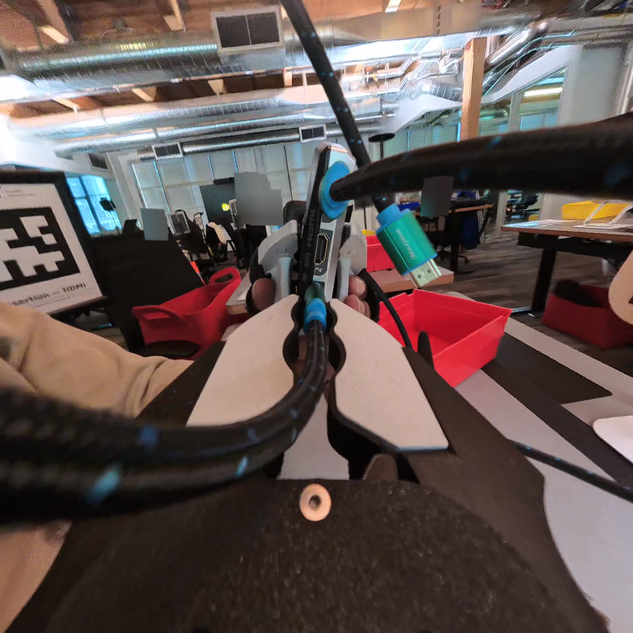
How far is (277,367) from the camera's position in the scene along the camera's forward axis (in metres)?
0.08

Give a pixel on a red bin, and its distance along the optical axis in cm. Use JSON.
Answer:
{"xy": [455, 328], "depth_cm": 57.3}

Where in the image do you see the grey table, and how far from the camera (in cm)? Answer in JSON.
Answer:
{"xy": [582, 513], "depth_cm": 26.8}

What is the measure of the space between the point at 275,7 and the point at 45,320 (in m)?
3.83

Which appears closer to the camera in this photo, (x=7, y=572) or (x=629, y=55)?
(x=7, y=572)

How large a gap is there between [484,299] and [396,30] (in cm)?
308.6

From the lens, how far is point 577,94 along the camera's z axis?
359.6cm

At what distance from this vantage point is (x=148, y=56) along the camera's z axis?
2758 mm

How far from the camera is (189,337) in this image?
2.858ft

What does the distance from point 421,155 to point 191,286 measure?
132.7 cm

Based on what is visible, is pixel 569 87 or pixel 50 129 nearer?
pixel 569 87

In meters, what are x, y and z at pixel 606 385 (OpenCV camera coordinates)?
(0.462, 0.110, 0.423)

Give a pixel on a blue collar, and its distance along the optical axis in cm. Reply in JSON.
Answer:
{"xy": [313, 310], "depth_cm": 11.6}

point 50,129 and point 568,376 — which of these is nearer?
point 568,376

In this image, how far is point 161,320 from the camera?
34.26 inches

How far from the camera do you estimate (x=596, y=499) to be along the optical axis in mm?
278

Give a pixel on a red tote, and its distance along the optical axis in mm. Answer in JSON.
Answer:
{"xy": [185, 318], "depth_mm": 832}

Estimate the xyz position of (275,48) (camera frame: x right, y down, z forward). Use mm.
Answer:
(-432, -2800, 2776)

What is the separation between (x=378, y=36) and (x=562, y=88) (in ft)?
9.24

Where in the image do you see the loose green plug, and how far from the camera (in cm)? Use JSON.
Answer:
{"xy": [406, 253], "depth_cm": 10.5}

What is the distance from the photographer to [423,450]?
63mm

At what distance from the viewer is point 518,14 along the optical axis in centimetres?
300.8
